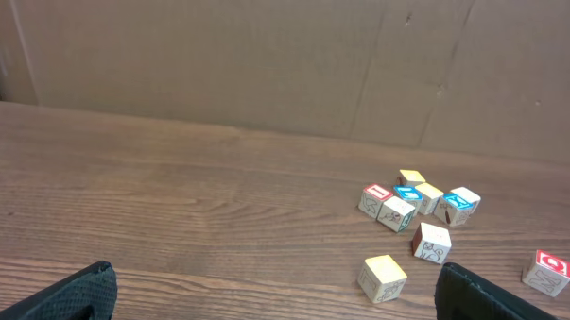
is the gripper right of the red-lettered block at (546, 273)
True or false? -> false
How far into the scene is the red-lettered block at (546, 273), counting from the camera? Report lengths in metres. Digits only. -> 0.314
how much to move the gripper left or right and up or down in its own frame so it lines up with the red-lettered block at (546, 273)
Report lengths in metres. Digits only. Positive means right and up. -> (0.285, -0.162)
